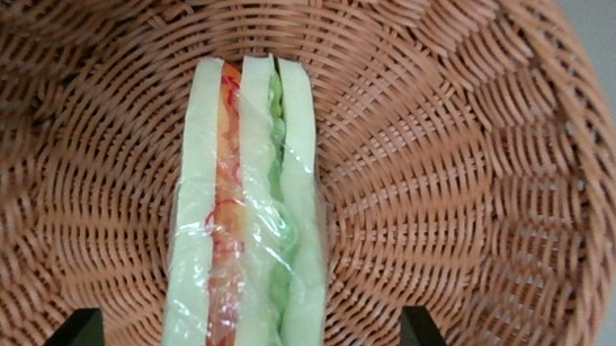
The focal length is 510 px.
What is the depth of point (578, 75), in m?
0.187
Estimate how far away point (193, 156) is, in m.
0.175
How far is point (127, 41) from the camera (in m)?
0.227
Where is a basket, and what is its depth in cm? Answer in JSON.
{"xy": [469, 161], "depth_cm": 23.4}
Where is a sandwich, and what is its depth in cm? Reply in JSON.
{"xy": [245, 304], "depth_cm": 14.7}
